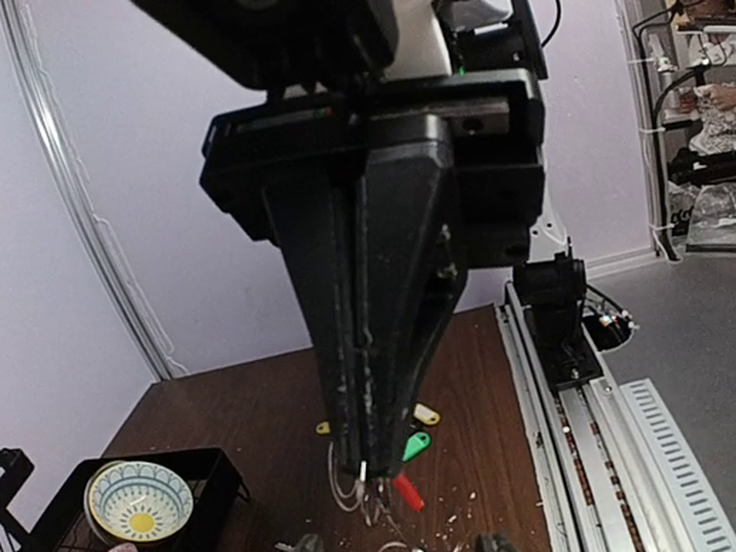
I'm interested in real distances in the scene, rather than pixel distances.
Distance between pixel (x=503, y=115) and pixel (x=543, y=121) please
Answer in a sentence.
Measured in 3D, the distance from pixel (x=503, y=115) to pixel (x=543, y=121) is 11 mm.

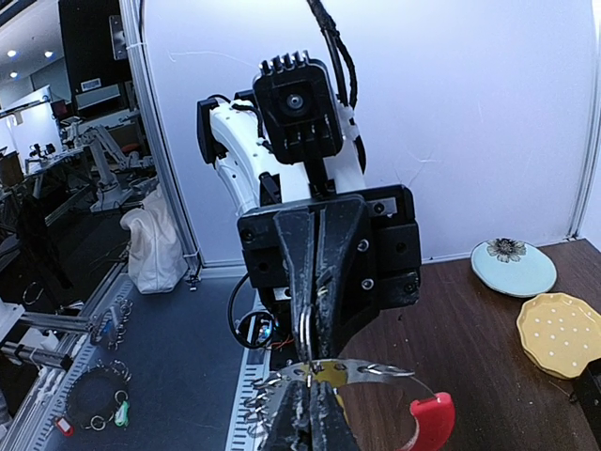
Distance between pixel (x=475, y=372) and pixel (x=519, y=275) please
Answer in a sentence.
Measured in 3D, the distance from pixel (x=475, y=372) to pixel (x=519, y=275) is 266 mm.

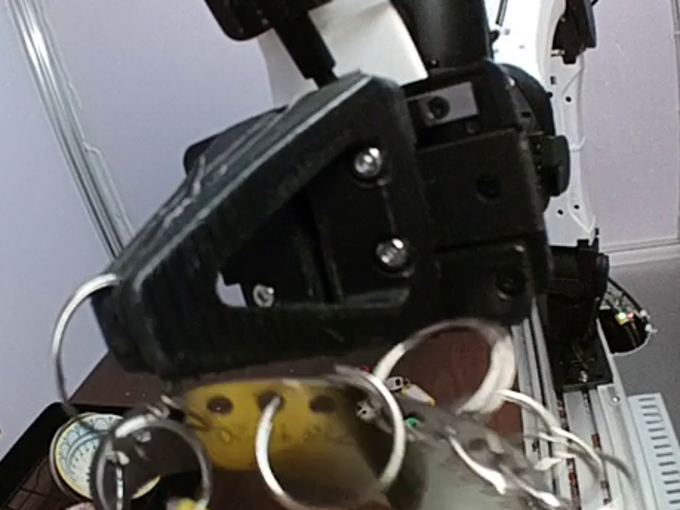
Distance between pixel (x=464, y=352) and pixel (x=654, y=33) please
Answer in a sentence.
Measured in 3D, the distance from pixel (x=464, y=352) to pixel (x=654, y=33) is 521 mm.

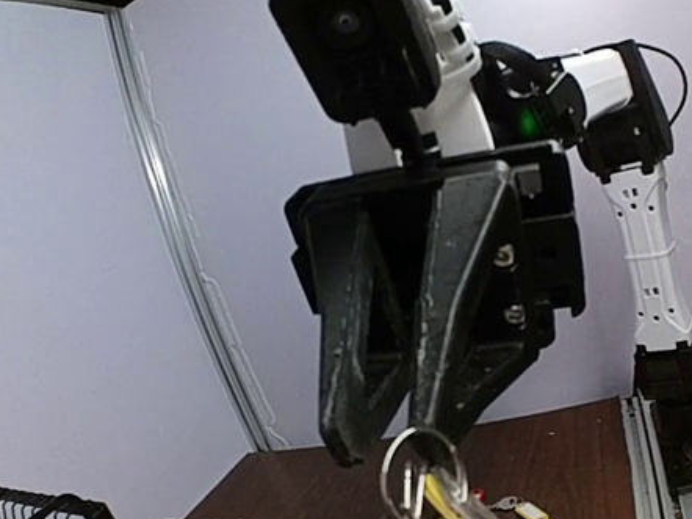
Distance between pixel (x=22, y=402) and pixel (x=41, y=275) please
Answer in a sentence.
Measured in 3D, the distance from pixel (x=22, y=402) to pixel (x=41, y=275) is 195 mm.

